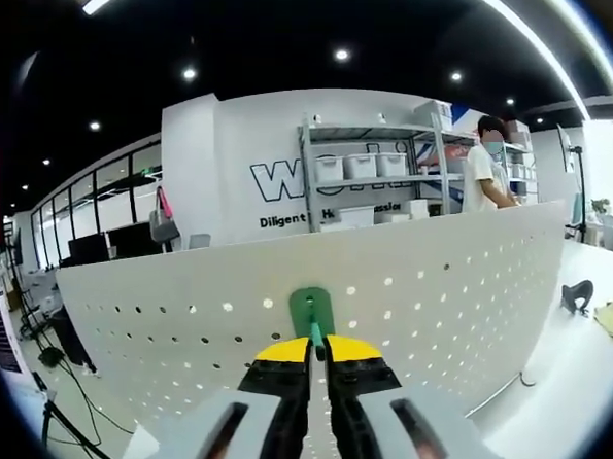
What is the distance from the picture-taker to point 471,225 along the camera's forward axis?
133mm

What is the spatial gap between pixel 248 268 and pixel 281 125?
2607 millimetres

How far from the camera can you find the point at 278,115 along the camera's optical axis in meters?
2.363

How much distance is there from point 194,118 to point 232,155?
26.43 inches

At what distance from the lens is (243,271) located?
0.399ft

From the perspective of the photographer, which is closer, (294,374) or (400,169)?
(294,374)

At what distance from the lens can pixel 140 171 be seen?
266.8 cm

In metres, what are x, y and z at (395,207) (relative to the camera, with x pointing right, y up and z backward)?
(1.137, 0.290, -2.633)

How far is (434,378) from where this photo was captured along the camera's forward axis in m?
0.156

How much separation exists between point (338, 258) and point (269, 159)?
8.170ft

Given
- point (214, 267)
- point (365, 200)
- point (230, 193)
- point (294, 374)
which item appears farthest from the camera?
point (365, 200)

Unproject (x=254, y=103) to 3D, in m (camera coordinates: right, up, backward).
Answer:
(-0.642, 1.555, -2.311)

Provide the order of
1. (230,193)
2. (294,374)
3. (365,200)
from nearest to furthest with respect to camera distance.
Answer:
(294,374), (230,193), (365,200)

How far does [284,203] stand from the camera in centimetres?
252.2

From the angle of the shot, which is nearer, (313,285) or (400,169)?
(313,285)

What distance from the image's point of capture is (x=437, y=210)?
97.00 inches

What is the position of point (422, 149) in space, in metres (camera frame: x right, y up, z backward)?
(1.578, 1.105, -2.531)

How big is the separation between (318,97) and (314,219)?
1620 mm

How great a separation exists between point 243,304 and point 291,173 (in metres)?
2.460

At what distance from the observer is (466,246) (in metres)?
0.135

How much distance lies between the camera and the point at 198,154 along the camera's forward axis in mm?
2088

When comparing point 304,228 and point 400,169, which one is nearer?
point 400,169

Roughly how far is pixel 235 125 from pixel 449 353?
2.757 meters
